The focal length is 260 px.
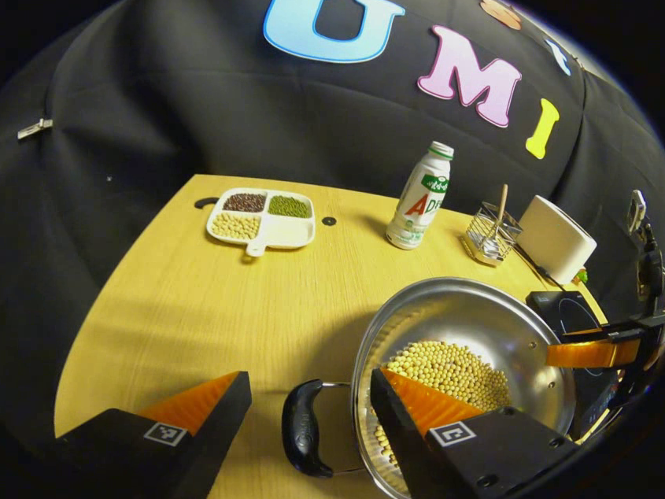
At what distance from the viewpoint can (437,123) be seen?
553 millimetres

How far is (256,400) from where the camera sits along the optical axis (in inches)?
6.51

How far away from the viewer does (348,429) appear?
0.158 m

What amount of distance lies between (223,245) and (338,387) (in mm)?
244

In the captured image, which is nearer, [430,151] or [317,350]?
[317,350]

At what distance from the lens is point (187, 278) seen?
0.824 ft

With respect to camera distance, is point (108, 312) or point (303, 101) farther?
point (303, 101)

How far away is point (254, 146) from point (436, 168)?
39.3cm

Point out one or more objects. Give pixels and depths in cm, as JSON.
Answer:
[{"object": "wooden tabletop", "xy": [213, 303], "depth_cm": 23.5}, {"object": "white divided dish", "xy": [262, 218], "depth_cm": 35.6}, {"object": "shallow steel pot", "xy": [463, 366], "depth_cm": 23.5}]

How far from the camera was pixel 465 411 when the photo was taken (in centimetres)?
8.3

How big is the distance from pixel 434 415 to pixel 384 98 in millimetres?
649

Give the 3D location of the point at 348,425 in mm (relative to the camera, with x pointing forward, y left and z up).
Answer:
(162, -18, -165)

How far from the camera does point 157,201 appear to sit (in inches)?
20.11

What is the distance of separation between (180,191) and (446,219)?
600 mm

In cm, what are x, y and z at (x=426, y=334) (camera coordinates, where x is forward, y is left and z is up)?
(25.6, -10.8, -10.6)

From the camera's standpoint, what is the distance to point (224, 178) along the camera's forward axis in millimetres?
497

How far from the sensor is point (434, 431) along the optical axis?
0.068 metres

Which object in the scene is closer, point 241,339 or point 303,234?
point 241,339
